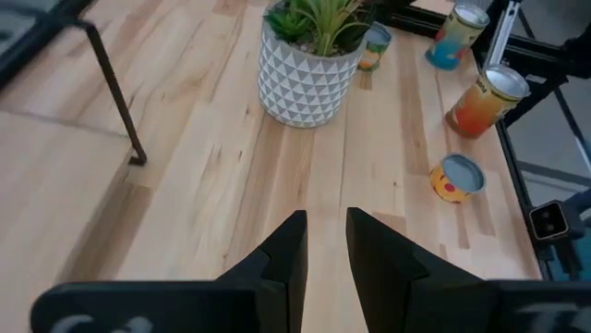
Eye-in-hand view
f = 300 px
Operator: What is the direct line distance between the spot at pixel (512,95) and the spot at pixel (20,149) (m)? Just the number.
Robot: 0.595
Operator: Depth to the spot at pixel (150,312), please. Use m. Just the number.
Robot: 0.036
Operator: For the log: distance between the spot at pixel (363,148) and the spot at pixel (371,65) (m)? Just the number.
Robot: 0.177
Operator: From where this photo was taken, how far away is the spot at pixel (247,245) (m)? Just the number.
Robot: 0.335
